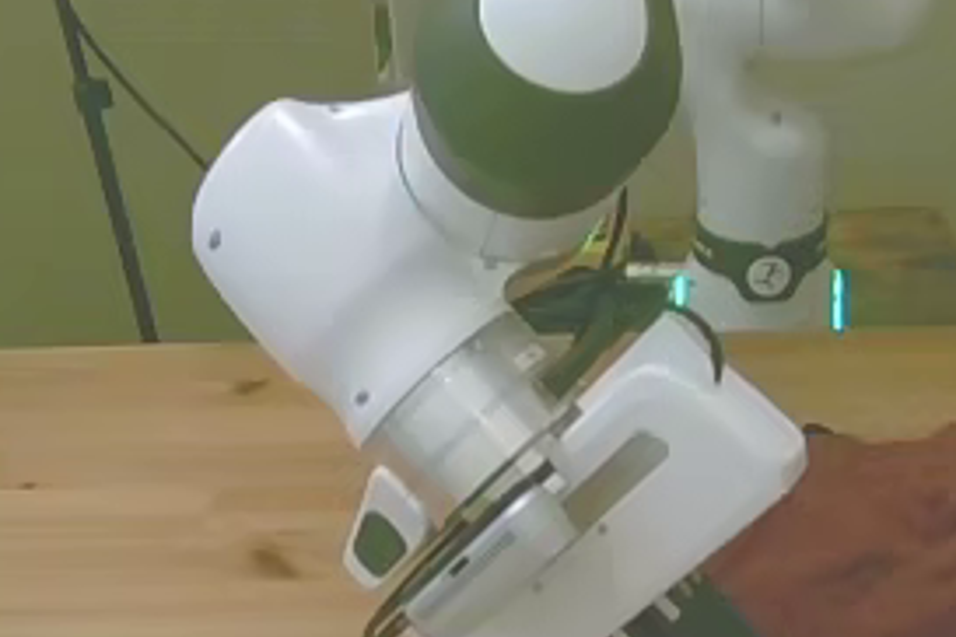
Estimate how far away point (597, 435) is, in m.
0.525
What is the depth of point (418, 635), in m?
0.599
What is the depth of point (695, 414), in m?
0.503
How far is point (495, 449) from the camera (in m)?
0.526
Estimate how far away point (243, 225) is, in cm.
53.4
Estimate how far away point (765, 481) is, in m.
0.501
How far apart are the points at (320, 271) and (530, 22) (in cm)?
12.6
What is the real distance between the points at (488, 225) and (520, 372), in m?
0.061
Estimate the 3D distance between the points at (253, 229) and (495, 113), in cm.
11.4
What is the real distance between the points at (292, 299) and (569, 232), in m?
0.113
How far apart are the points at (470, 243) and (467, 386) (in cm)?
7.2
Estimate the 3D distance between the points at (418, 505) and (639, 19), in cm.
20.4
